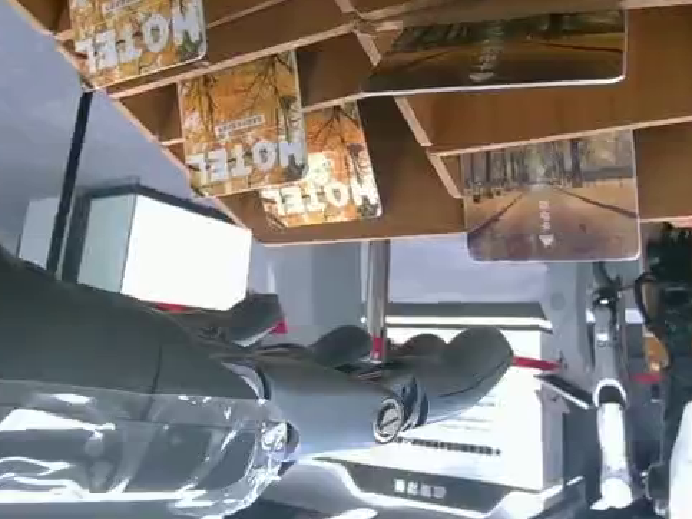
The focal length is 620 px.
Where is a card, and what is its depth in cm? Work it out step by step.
Position in the image: (549, 189)
Edges: (465, 207), (636, 194)
Size in the image = sqrt((636 - 465)**2 + (207 - 194)**2) = 171 px
Real size ~ 5.3 cm
Depth = focal length * real size / size in the image = 620 * 5.3 / 171 = 19.2 cm
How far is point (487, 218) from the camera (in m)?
0.205
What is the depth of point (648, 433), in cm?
200.9
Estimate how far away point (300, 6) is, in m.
0.174
